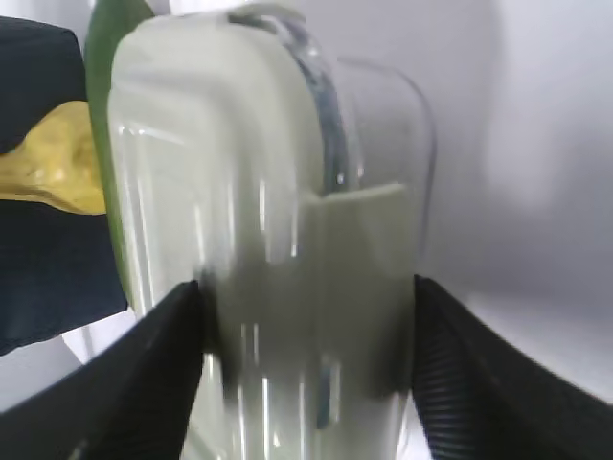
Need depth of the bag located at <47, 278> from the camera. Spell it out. Three hundred twenty-five millimetres.
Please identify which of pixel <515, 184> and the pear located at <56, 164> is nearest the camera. Pixel <515, 184>.
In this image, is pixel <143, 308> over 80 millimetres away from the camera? Yes.
